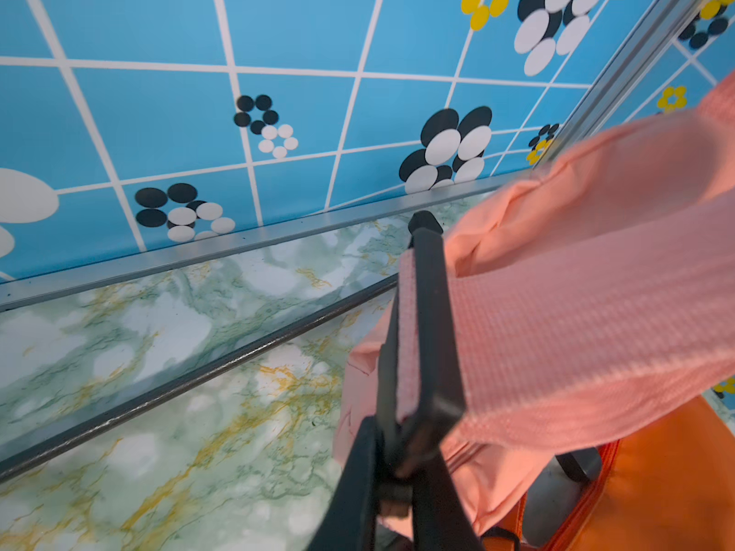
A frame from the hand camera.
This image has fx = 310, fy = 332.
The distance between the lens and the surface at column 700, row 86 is 35.5 cm.
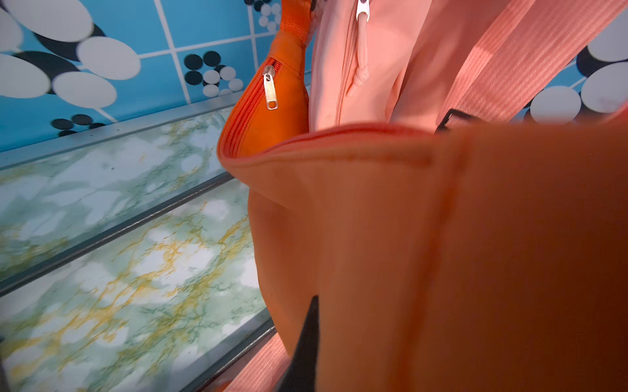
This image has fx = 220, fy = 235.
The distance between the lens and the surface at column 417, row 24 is 18.7 cm.
